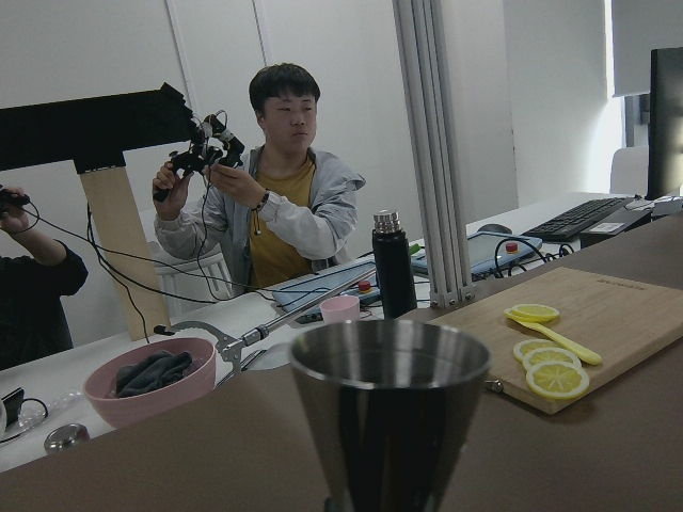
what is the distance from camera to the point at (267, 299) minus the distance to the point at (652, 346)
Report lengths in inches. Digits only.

28.6

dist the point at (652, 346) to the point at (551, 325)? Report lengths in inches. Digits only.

4.4

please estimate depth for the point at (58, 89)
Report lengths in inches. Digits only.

82.9

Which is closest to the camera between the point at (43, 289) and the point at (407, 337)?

point at (407, 337)

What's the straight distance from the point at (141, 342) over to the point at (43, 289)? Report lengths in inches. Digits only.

16.2

